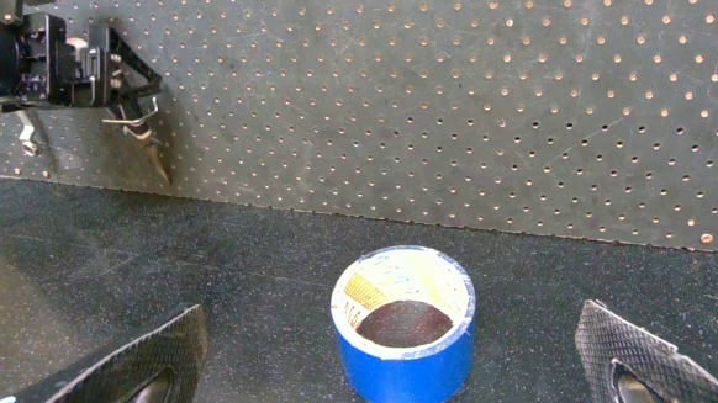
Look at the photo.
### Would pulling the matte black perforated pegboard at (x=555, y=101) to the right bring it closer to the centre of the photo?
no

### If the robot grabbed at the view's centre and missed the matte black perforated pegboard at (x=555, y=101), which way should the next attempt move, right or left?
right

